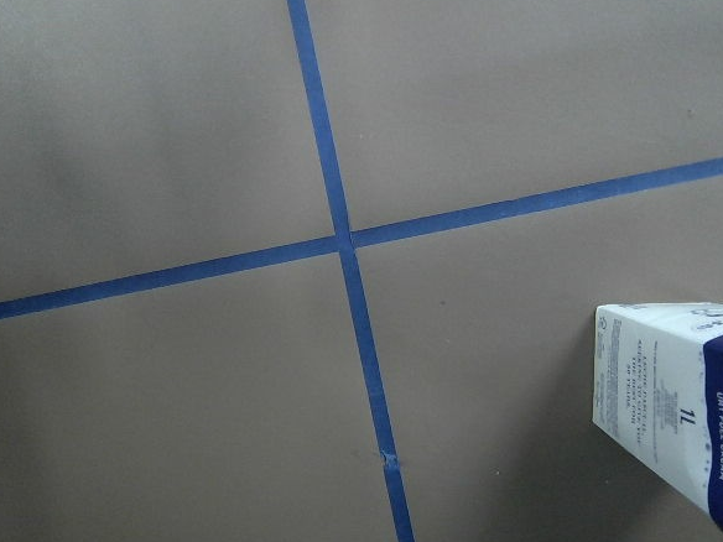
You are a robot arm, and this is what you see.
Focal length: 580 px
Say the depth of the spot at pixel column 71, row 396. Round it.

14 in

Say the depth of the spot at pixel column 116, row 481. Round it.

14 in

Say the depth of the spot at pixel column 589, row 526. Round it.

13 in

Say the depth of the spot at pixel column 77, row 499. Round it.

14 in

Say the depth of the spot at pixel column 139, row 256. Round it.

13 in

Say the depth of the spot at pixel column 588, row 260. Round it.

13 in

